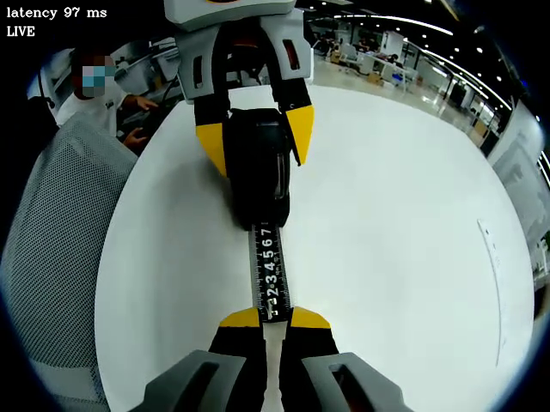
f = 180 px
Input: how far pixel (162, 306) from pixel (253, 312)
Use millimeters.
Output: Somewhere around 92 mm.
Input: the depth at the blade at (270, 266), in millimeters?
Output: About 134 mm.
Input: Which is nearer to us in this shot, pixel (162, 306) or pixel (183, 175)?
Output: That's pixel (162, 306).
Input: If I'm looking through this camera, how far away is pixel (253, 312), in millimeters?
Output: Roughly 93 mm.
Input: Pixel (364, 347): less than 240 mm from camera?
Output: Yes.
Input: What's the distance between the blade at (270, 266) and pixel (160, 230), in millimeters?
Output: They're about 118 mm apart.
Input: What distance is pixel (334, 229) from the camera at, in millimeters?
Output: It's about 163 mm away.
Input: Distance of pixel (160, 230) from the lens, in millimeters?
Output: About 157 mm.
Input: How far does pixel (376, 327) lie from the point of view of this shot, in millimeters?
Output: Roughly 116 mm from the viewpoint.
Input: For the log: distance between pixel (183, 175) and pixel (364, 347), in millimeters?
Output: My estimate is 257 mm.
